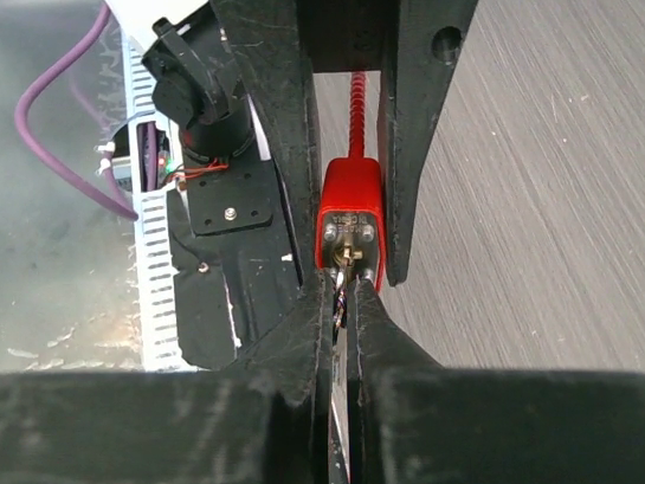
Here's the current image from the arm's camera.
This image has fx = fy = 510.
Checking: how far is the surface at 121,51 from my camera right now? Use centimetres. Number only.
53.9

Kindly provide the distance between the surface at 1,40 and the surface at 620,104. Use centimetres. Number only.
65.9

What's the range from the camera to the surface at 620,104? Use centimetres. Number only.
52.2

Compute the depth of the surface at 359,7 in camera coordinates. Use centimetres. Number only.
14.9

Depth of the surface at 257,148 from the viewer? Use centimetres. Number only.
48.1

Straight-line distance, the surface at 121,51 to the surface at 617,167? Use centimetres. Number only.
52.0

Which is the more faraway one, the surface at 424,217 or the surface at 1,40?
surface at 1,40

